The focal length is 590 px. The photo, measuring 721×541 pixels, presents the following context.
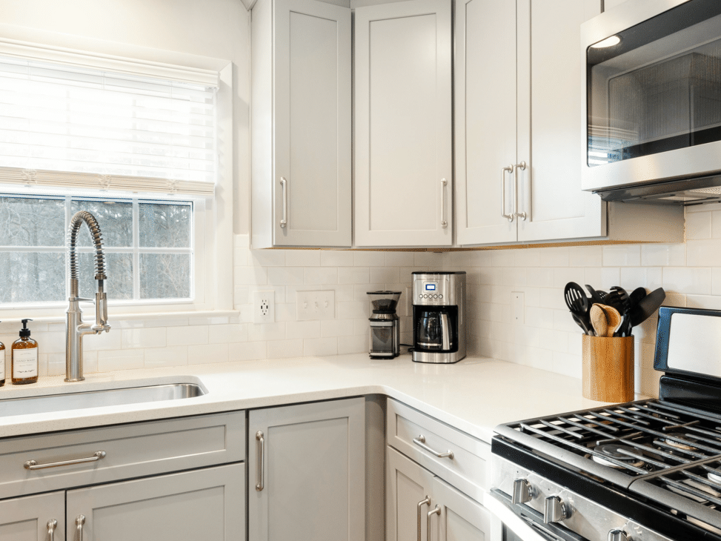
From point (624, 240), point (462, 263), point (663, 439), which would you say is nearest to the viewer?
point (663, 439)

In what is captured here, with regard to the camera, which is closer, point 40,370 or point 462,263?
point 40,370

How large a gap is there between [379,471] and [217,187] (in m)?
1.30

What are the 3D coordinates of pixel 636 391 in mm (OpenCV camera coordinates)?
(821, 359, 1673)

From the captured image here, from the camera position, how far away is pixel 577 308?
5.33 ft

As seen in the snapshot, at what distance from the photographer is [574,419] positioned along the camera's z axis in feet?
4.48

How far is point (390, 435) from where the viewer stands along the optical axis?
194cm

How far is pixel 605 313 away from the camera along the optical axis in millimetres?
1540

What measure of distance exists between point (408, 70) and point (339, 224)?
0.65 metres

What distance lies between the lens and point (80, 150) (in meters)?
2.27

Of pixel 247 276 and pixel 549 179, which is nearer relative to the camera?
pixel 549 179

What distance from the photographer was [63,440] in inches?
64.7

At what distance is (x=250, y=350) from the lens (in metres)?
2.49

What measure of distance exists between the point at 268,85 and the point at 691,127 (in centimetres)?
157

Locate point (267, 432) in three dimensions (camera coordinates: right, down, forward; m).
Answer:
(-0.28, 0.50, 1.85)

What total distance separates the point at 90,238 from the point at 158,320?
40 centimetres

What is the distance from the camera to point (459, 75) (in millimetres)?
2132

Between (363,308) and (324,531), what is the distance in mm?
1009

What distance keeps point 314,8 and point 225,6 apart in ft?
1.48

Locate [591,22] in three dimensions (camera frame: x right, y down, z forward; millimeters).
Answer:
(563, -602, 1372)

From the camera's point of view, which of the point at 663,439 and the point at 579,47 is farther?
the point at 579,47

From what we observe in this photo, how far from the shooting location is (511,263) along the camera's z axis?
7.55 feet

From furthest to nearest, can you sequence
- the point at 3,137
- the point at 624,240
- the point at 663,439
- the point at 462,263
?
the point at 462,263
the point at 3,137
the point at 624,240
the point at 663,439
